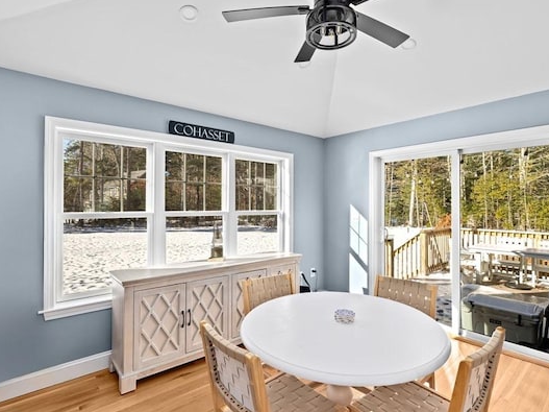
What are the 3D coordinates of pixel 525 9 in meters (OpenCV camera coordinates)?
(1.82, -1.42, 2.14)

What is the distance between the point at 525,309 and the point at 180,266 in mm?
3400

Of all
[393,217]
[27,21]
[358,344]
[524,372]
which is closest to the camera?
[358,344]

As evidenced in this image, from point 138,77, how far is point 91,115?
513mm

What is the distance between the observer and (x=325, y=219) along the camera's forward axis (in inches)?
183

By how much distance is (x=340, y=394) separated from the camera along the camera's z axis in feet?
5.96

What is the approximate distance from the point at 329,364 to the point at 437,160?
9.99 ft

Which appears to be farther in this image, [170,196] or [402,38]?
[170,196]

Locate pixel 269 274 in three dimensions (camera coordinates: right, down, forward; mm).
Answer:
(-50, 735, 3333)

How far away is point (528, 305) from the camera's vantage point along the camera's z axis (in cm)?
295

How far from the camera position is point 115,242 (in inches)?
117

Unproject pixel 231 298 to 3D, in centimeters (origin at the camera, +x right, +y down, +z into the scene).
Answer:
(-41, 89, 303)

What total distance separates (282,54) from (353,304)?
92.6 inches

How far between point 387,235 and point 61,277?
3576 mm

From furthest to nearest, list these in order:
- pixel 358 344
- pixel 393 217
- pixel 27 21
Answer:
pixel 393 217
pixel 27 21
pixel 358 344

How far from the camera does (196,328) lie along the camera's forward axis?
2815 mm

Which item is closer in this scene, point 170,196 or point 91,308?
point 91,308

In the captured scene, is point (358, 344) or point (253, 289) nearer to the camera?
point (358, 344)

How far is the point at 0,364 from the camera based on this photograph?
2389 mm

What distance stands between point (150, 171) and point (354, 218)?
105 inches

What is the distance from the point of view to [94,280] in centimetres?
287

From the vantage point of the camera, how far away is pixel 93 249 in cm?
285

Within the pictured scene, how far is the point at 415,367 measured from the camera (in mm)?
1295
